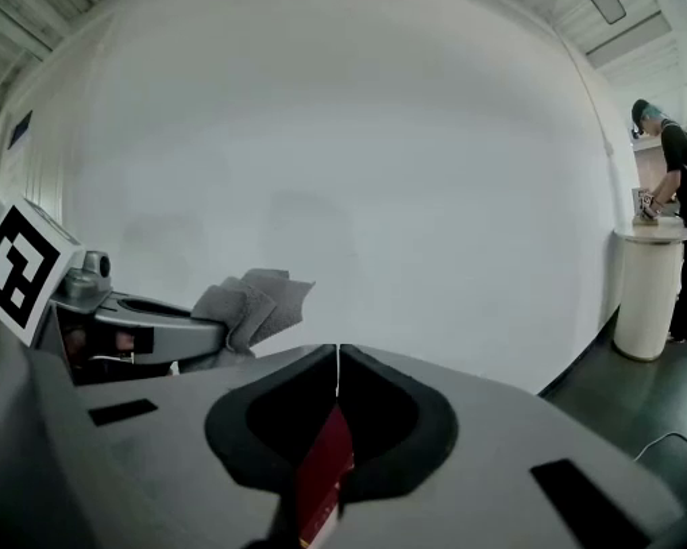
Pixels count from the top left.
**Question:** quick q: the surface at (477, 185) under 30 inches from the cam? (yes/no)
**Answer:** yes

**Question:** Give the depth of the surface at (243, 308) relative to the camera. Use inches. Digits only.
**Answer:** 6.3

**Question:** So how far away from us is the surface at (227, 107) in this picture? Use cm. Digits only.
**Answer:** 37.3

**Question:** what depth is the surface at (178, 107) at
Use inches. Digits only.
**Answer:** 13.6

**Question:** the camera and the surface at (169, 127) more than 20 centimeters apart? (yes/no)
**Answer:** yes

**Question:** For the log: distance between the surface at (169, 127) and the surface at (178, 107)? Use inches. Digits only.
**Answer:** 2.6

